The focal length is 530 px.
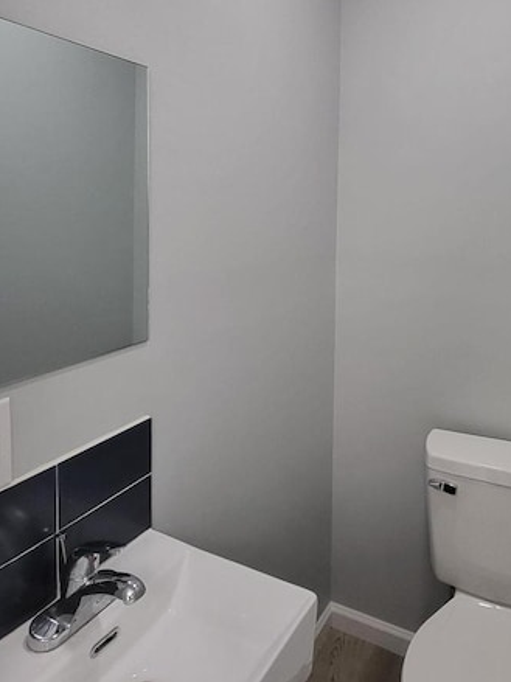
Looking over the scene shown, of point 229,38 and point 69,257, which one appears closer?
point 69,257

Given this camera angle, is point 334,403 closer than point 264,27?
No

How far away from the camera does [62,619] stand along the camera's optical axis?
3.27ft

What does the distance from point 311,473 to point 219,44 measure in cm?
140

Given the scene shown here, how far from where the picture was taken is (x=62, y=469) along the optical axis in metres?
1.03

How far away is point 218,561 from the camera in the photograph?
3.82 ft

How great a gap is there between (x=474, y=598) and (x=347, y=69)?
5.64ft

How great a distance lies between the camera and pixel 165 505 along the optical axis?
4.20 ft

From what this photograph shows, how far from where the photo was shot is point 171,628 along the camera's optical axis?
108 cm

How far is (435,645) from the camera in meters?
1.46

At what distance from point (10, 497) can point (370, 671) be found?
1571mm

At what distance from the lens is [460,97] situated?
152 cm

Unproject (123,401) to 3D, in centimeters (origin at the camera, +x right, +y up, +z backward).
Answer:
(-26, -11, -113)

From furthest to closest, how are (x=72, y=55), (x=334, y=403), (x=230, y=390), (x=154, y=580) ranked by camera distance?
1. (x=334, y=403)
2. (x=230, y=390)
3. (x=154, y=580)
4. (x=72, y=55)

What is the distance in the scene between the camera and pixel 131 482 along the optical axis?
3.85 feet

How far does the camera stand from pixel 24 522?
3.23 ft

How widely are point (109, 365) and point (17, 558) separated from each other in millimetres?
343

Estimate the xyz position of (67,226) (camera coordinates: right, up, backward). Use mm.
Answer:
(-341, 220, -969)

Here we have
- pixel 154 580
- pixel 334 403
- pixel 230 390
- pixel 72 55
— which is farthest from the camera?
pixel 334 403

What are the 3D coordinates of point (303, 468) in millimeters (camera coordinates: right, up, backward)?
(170, -401, -1849)

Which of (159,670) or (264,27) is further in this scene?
(264,27)

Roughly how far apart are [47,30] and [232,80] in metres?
0.51

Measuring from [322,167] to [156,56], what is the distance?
0.79 metres
